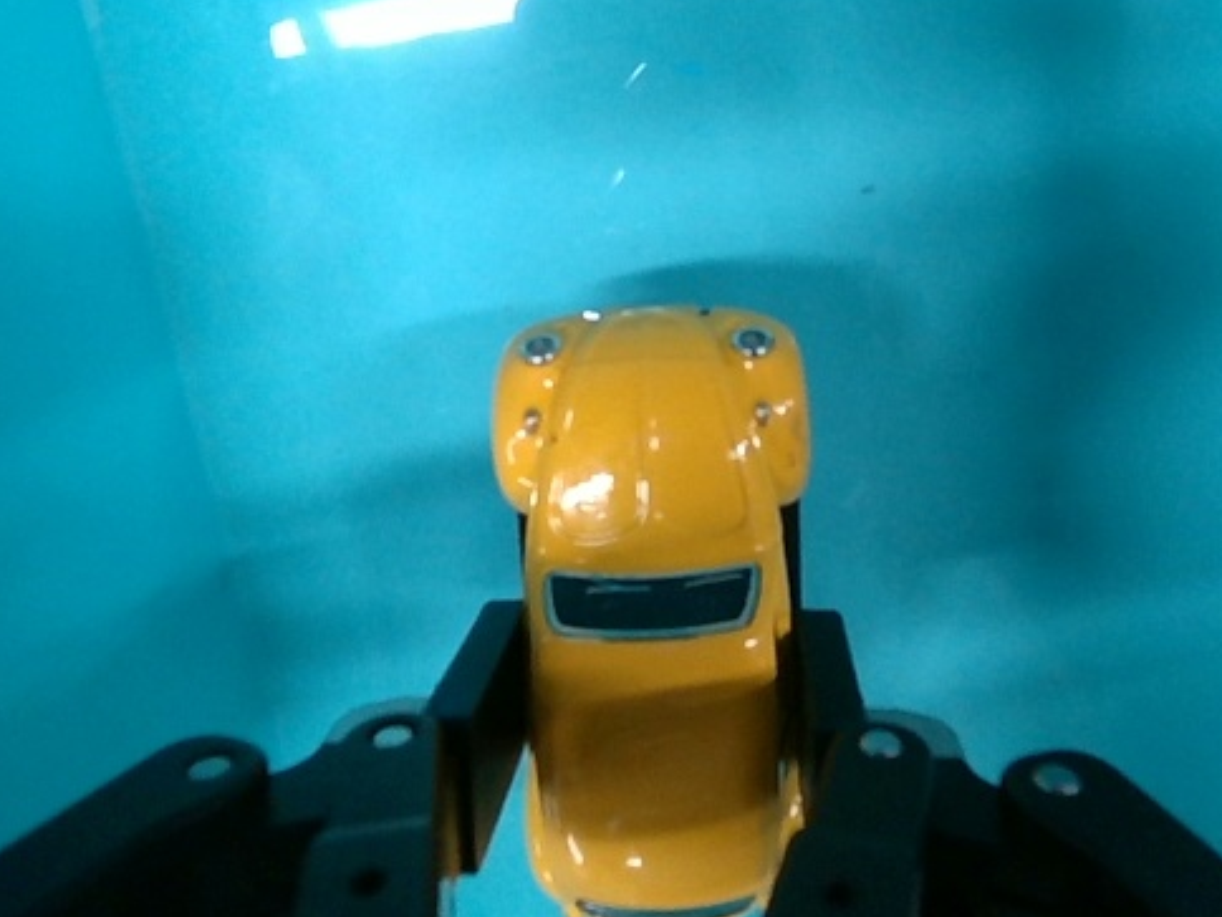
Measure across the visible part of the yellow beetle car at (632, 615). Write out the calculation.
True size: about 3.7 cm
Edges: (528, 615), (791, 615)
Size in the image = 791 - 528 = 263 px
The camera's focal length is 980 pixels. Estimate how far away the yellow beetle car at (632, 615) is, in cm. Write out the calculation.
Distance = focal length * true size / size in the image = 980 * 3.7 / 263 = 13.8 cm
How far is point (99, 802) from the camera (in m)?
0.105
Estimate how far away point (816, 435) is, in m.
0.201
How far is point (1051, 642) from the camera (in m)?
0.218
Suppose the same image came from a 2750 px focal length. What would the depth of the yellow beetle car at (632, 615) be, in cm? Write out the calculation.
Distance = focal length * true size / size in the image = 2750 * 3.7 / 263 = 38.7 cm
